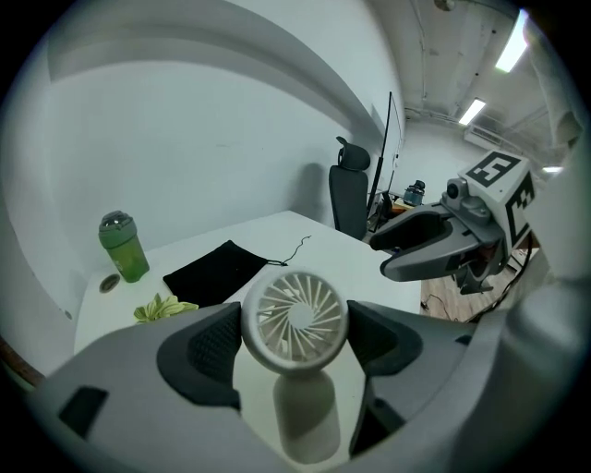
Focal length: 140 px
From the camera, how far is the small white handheld fan at (294, 319)?
69 mm
closer one? the spot at pixel (277, 151) / the spot at pixel (340, 300)
The spot at pixel (340, 300)
How far into the scene is the spot at pixel (348, 269), counting from the camera?
342 mm
By what amount is the spot at pixel (403, 207) deeper than the spot at pixel (279, 105)?
981 mm
distance from camera to the spot at pixel (227, 127)?
388 mm
